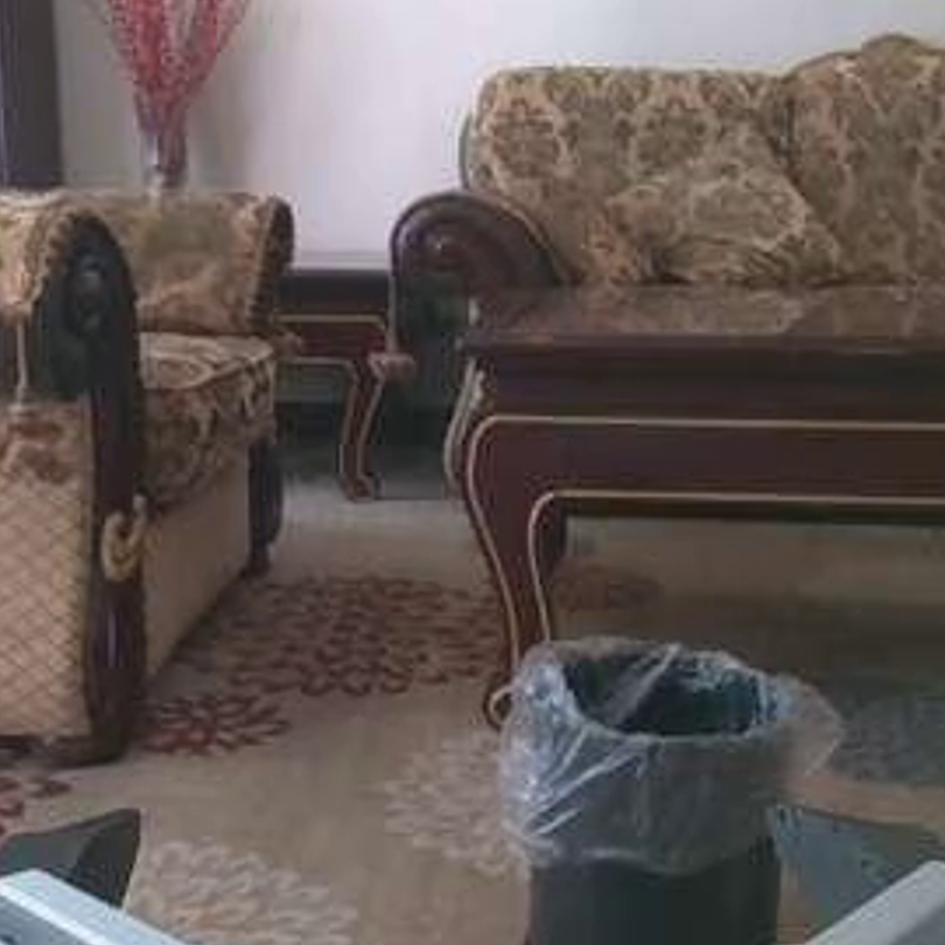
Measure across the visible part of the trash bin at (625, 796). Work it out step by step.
Real size ~ 22.1 cm
Edge pixels: (505, 796), (778, 796)
Size in pixels = 778 - 505 = 273 px
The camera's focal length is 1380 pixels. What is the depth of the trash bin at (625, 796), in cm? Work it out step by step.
Distance from the camera = focal length * real size / size in pixels = 1380 * 22.1 / 273 = 111.7 cm
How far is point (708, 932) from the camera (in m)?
1.135
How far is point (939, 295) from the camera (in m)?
2.155
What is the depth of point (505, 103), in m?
3.329
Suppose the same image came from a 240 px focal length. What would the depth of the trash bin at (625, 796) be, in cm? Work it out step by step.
Distance from the camera = focal length * real size / size in pixels = 240 * 22.1 / 273 = 19.4 cm
